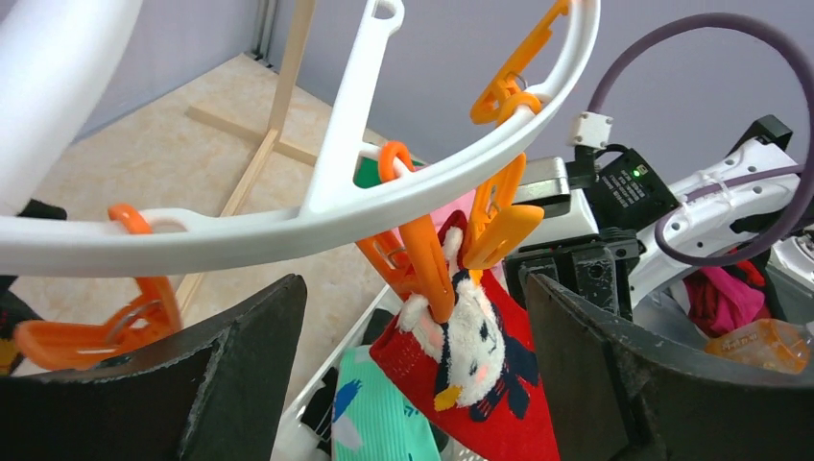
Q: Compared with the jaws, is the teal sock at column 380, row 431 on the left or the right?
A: For the teal sock at column 380, row 431, it's left.
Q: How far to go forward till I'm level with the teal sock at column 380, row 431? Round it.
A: The teal sock at column 380, row 431 is 4 cm ahead.
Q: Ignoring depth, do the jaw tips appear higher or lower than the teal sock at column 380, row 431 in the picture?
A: The jaw tips are higher in the picture.
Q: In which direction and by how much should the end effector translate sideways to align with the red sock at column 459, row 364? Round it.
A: 2 cm right.
